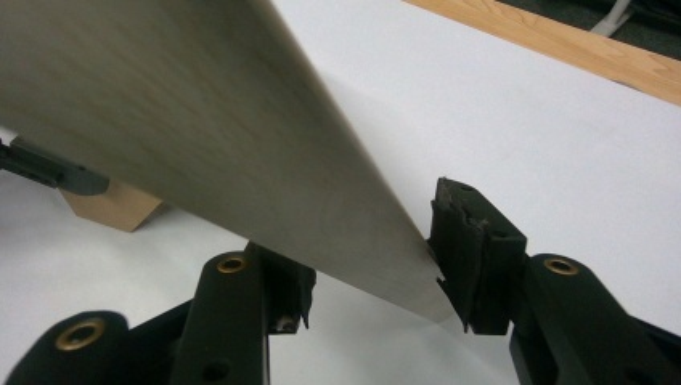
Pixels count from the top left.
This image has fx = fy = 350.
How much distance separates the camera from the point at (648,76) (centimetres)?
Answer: approx. 31.4 centimetres
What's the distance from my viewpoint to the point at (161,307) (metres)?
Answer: approx. 0.199 metres
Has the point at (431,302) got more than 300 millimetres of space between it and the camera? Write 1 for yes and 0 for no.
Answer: 0
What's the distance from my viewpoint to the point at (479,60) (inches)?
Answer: approx. 12.3 inches
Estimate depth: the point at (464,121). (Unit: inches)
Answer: approx. 10.6 inches
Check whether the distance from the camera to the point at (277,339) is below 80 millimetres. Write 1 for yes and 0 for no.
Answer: 0
